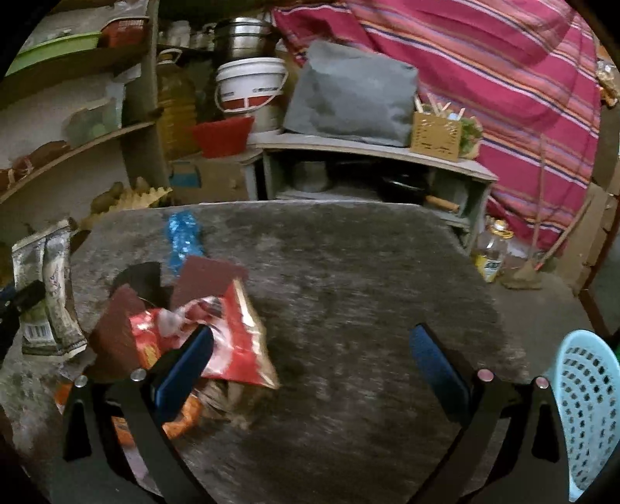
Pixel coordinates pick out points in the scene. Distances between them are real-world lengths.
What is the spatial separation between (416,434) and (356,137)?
80.0 cm

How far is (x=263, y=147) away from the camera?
0.716 m

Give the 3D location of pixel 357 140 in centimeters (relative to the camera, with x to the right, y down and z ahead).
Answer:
(15.6, -38.1, 72.4)

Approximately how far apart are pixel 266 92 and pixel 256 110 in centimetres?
8.6

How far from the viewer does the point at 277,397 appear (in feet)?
0.530

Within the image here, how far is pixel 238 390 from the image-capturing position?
13.0cm

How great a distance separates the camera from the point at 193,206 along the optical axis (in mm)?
418

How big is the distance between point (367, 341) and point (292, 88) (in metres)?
1.034

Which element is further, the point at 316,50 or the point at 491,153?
the point at 491,153

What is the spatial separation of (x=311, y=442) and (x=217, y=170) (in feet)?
2.407

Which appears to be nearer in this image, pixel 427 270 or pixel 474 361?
pixel 474 361

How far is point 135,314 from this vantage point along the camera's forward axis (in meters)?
0.153

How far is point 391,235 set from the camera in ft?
1.113

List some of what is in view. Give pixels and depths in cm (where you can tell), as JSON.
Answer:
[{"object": "pale blue perforated basket", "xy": [585, 407]}, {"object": "brown card", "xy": [209, 279], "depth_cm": 18.0}, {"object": "blue plastic scrap", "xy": [181, 237], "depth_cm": 28.6}]

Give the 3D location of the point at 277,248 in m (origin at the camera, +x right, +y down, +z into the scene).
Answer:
(-0.045, -0.009, 0.322)

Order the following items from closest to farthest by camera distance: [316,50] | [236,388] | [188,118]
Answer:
[236,388] → [316,50] → [188,118]

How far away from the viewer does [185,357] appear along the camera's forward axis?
0.259 feet

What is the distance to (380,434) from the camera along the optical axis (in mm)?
132
